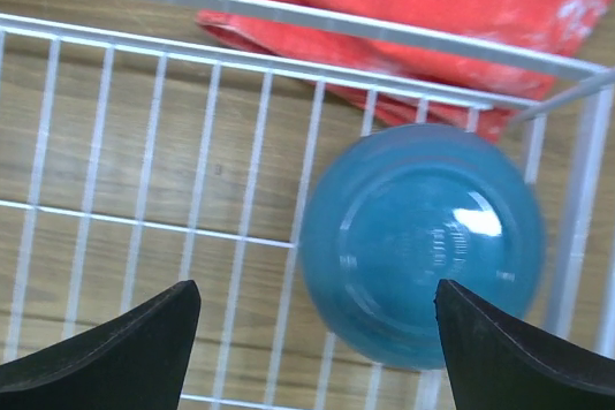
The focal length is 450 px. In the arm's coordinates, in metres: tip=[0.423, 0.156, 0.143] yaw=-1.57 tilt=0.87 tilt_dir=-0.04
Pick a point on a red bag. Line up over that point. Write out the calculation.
Red bag: at (539, 1)
Spot straight below the gripper: (314, 278)
Gap right in the picture ≈ 0.117 m
Gap up in the picture ≈ 0.137 m
Picture right, in the arm's axes = (cos(yaw), sin(yaw)) = (cos(-1.57), sin(-1.57)) = (0.001, -1.000)
Picture up, in the arm's axes = (-sin(yaw), cos(yaw)) = (1.000, 0.001)
Move = gap right × picture right + gap up × picture up = 0.117 × (0.001, -1.000) + 0.137 × (1.000, 0.001) = (0.137, -0.117) m
Target = tip + move = (0.423, 0.156) + (0.137, -0.117) = (0.560, 0.039) m
Length of the move = √(0.137² + (-0.117)²) = 0.180 m
Lined up already (within 0.02 m)? 0.180 ≥ 0.02, so no
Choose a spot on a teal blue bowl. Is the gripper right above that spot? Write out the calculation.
Teal blue bowl: at (420, 205)
Spot straight below the gripper: (314, 278)
Gap right in the picture ≈ 0.042 m
Gap up in the picture ≈ 0.030 m
Picture right, in the arm's axes = (cos(yaw), sin(yaw)) = (cos(-1.57), sin(-1.57)) = (0.001, -1.000)
Picture up, in the arm's axes = (-sin(yaw), cos(yaw)) = (1.000, 0.001)
Move = gap right × picture right + gap up × picture up = 0.042 × (0.001, -1.000) + 0.030 × (1.000, 0.001) = (0.030, -0.042) m
Target = tip + move = (0.423, 0.156) + (0.030, -0.042) = (0.453, 0.114) m
Length of the move = √(0.030² + (-0.042)²) = 0.052 m
Lined up (within 0.02 m)? 0.052 ≥ 0.02, so no
